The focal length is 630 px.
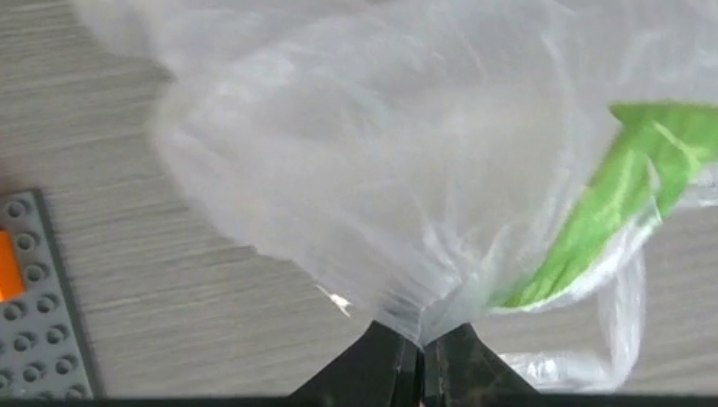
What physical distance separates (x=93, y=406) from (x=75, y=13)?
1.072ft

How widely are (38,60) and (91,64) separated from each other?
25 mm

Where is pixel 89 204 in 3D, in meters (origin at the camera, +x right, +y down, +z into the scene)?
(-0.134, 0.001, 0.330)

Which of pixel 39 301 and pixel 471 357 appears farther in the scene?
pixel 39 301

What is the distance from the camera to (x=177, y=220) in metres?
0.329

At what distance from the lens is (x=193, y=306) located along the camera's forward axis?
33.3 cm

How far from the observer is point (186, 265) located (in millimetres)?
331

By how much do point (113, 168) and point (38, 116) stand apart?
1.69 inches

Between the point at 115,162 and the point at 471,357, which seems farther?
the point at 115,162

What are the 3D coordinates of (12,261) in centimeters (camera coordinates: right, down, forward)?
(-16.5, 2.8, 31.9)

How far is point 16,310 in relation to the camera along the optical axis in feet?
1.062

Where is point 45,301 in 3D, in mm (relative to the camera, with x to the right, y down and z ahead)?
(-153, 49, 325)

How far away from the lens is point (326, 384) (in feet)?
0.298

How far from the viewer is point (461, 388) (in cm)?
8.2

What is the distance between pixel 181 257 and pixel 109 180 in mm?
52

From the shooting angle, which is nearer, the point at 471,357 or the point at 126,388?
the point at 471,357

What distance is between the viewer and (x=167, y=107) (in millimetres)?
324

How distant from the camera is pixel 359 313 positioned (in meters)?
0.332

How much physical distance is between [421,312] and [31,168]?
272 mm

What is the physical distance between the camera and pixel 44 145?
32.7 cm

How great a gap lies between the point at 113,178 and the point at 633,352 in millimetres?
290
